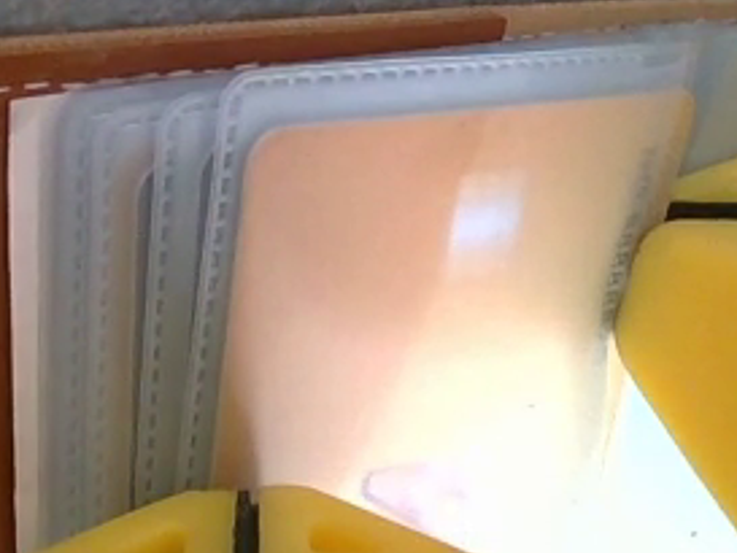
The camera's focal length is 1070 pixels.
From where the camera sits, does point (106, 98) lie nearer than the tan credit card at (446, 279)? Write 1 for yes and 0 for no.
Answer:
1
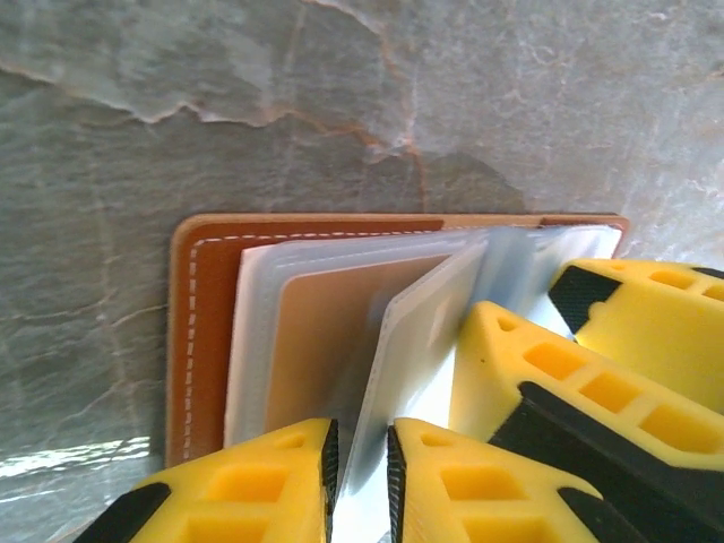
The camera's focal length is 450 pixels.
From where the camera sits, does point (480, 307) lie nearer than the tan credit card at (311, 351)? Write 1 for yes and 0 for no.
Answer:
0
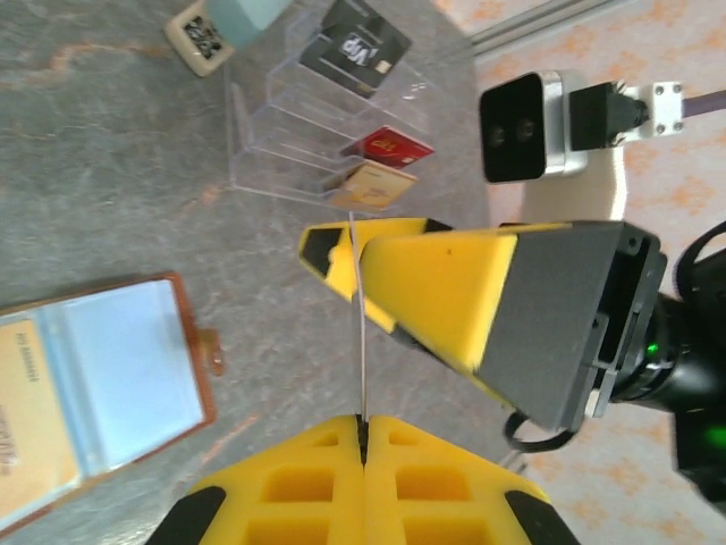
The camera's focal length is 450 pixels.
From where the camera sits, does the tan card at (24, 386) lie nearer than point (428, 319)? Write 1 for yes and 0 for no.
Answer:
0
